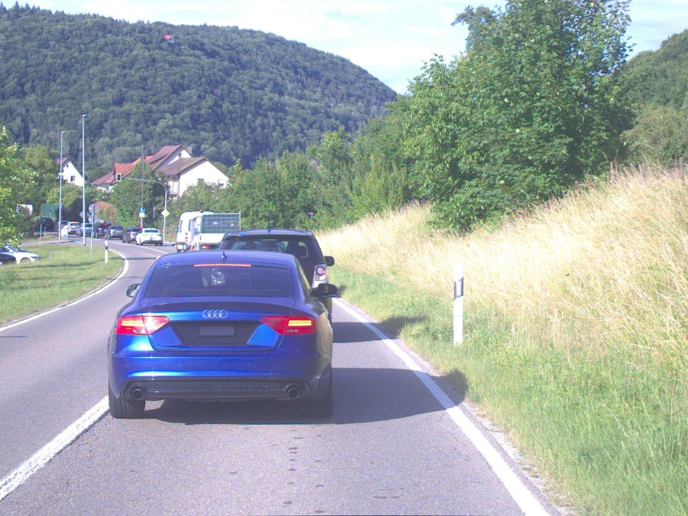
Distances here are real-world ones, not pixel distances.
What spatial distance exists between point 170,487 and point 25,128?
213 ft

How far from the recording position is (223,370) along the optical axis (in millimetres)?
11020

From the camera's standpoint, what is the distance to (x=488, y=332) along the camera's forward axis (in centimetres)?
1935

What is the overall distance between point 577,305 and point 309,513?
11476 millimetres

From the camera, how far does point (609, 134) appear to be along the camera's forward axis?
132 ft

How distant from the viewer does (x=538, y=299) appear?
20.2m

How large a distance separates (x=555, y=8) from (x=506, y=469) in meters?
31.3

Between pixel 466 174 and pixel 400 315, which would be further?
pixel 466 174

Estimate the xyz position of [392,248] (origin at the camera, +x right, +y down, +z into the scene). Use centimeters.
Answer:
(155, -29, 4694)

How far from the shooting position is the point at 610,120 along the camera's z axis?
39.9m

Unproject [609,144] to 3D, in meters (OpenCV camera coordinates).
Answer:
(7.69, -3.26, 42.58)

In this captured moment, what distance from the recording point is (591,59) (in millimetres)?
39644

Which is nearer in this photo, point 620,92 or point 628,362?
point 628,362

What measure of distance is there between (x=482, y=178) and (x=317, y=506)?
137 feet

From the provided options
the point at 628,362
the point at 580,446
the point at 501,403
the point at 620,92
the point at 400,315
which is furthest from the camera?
the point at 620,92

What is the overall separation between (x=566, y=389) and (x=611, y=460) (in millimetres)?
3112

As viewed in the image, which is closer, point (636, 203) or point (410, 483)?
point (410, 483)

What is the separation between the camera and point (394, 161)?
70.8 metres

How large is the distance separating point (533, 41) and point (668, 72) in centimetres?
382

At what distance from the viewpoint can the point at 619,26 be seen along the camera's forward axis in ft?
133

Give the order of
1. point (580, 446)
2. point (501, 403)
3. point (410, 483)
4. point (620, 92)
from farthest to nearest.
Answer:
point (620, 92), point (501, 403), point (580, 446), point (410, 483)

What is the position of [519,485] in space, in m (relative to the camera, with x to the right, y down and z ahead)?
(1.09, 1.40, 9.12)

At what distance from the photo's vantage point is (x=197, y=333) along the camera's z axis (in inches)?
439
